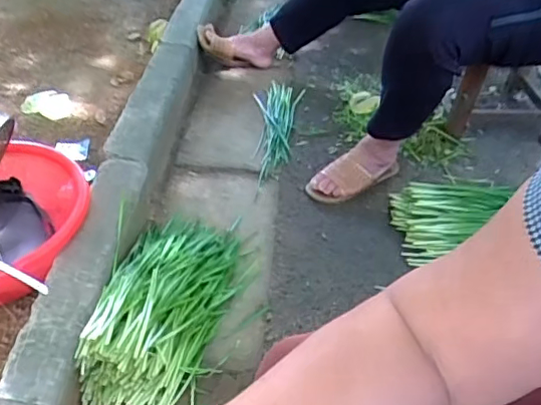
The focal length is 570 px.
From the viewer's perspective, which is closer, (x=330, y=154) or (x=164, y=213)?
(x=164, y=213)

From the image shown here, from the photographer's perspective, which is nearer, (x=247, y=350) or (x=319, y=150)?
(x=247, y=350)

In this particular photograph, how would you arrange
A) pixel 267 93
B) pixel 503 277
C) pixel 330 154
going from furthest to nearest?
1. pixel 267 93
2. pixel 330 154
3. pixel 503 277

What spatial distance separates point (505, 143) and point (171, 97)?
797 millimetres

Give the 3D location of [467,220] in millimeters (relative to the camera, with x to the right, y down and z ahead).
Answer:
(380, 34, 1112)

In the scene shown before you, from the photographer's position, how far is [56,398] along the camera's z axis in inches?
29.24

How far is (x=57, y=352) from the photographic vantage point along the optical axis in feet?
2.541

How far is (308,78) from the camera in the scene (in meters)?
1.651

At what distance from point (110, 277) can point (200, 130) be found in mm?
597

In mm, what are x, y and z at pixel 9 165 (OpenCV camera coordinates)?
(-514, -72, 1102)

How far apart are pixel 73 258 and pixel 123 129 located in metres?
0.365

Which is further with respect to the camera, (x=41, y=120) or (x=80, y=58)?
(x=80, y=58)

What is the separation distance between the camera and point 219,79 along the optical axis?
1613mm

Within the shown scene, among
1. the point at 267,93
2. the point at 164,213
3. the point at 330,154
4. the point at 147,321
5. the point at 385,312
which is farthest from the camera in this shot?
the point at 267,93

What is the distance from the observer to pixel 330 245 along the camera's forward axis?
1.128m

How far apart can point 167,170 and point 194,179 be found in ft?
0.212

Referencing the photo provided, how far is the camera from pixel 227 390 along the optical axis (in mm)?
897

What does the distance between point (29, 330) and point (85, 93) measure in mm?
875

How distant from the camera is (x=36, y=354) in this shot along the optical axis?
76.7 cm

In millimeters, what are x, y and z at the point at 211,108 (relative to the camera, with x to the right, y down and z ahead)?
(-158, -250, 1507)

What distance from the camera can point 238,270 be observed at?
1.065m

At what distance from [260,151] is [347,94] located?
324 mm

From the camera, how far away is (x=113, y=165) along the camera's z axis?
3.530 feet
